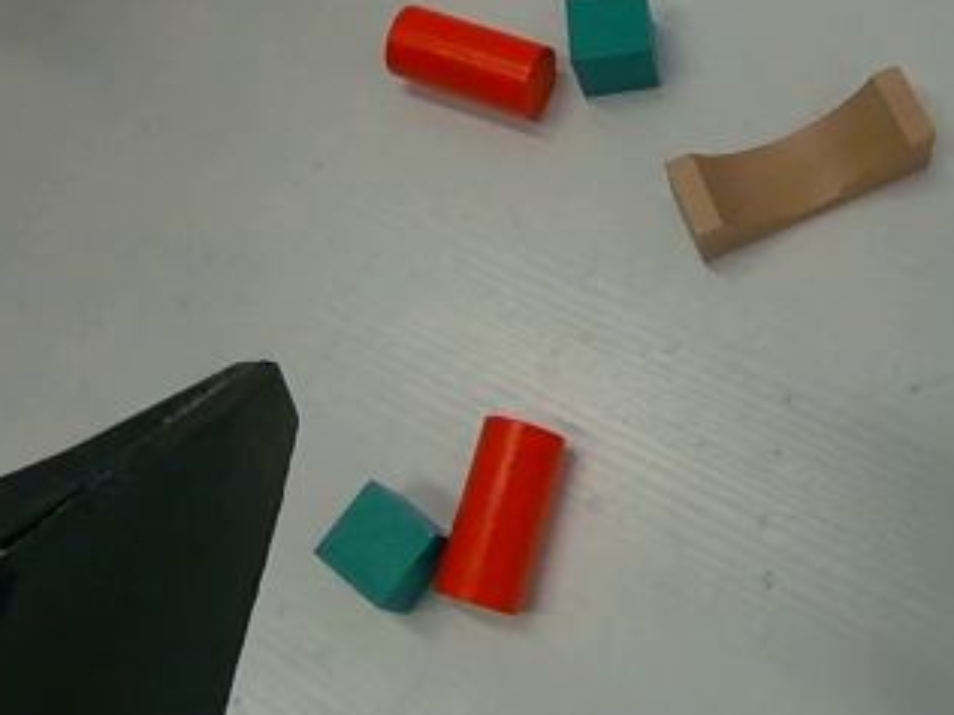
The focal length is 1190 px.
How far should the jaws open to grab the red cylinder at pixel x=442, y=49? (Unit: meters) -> approx. 0.022 meters
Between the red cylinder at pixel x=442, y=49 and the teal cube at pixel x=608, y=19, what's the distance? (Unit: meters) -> approx. 0.052 meters
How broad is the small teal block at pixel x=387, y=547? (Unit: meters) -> approx. 0.030 meters
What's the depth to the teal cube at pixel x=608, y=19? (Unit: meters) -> approx. 0.363 meters
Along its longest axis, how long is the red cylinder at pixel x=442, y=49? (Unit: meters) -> approx. 0.052 meters
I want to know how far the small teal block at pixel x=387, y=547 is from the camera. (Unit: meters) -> approx. 0.315 meters
